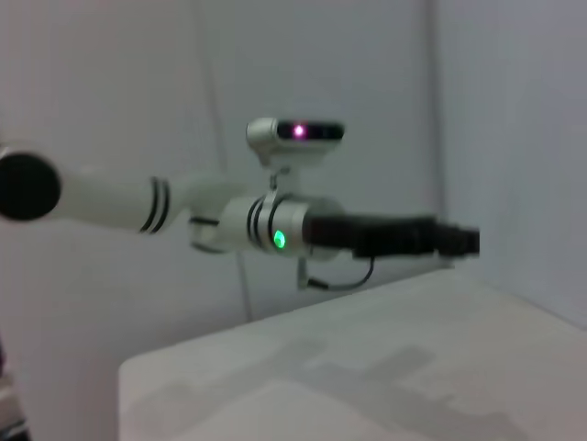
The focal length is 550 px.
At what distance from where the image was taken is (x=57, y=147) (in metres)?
0.768

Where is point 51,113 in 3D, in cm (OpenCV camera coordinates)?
(-33.5, -14.7, 75.7)

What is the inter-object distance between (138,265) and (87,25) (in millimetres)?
334

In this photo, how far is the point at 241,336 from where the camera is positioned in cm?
80.9

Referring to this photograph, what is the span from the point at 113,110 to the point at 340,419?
50.6cm

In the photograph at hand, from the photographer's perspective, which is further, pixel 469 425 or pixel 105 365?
pixel 105 365

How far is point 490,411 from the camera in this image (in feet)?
1.875

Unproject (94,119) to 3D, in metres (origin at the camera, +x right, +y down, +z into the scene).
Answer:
(-0.284, -0.141, 0.772)

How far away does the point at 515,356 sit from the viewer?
25.79 inches

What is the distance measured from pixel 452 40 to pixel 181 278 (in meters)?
0.522

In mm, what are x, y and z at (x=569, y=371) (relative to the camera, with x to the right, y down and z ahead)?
(293, 163, 611)

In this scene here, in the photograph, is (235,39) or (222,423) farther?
(235,39)

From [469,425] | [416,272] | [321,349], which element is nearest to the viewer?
[469,425]

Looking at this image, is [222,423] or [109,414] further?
[109,414]

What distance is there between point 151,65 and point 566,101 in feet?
1.742

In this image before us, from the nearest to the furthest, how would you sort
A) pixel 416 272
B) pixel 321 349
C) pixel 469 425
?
pixel 469 425 < pixel 321 349 < pixel 416 272

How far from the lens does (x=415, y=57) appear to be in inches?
33.61

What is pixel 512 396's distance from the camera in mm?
588

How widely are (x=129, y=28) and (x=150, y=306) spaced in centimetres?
39.4

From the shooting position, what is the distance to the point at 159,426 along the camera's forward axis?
63.9 centimetres

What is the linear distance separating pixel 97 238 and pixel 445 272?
1.783ft

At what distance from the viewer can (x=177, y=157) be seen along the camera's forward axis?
31.93 inches

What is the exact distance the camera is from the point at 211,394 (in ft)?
2.244
